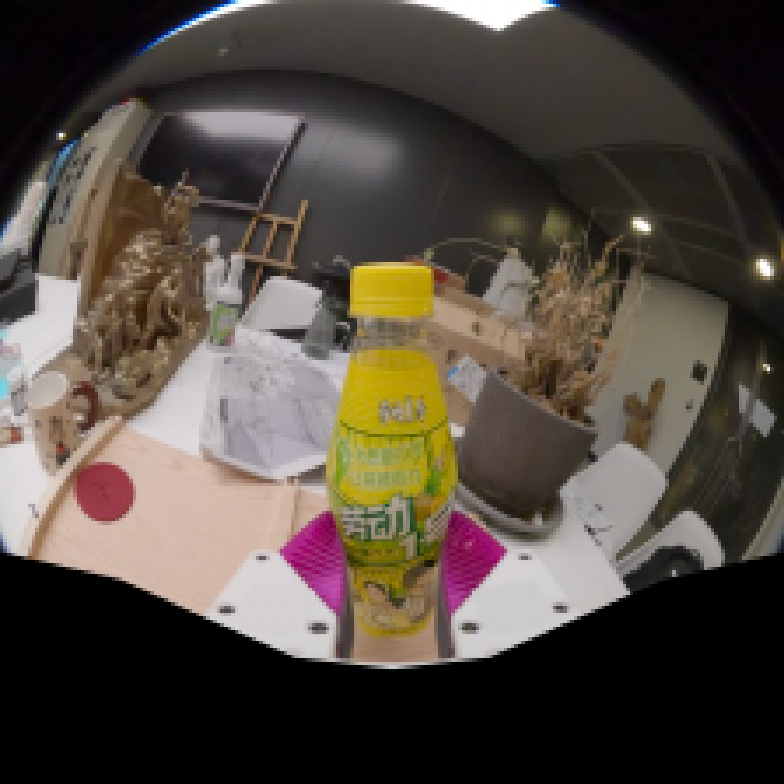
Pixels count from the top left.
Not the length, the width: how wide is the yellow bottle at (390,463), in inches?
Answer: 1.8 inches
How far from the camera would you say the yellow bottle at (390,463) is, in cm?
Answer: I'd say 10.4 centimeters.
